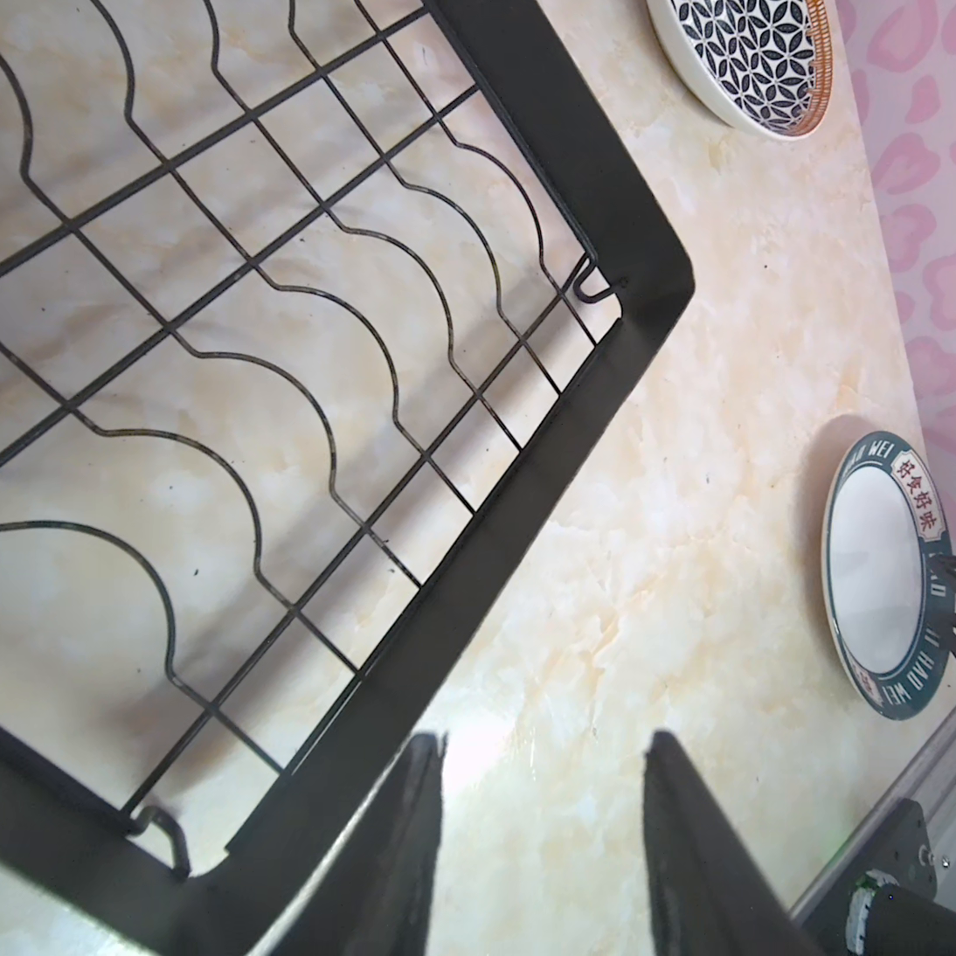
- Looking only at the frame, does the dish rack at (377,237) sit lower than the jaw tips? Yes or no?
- No.
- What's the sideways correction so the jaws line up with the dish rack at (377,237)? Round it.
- 3 in to the left.
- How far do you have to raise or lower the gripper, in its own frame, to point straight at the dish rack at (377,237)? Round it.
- 2 in up.
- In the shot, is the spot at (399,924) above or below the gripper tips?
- Below.
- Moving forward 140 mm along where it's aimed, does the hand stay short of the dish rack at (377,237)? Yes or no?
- Yes.
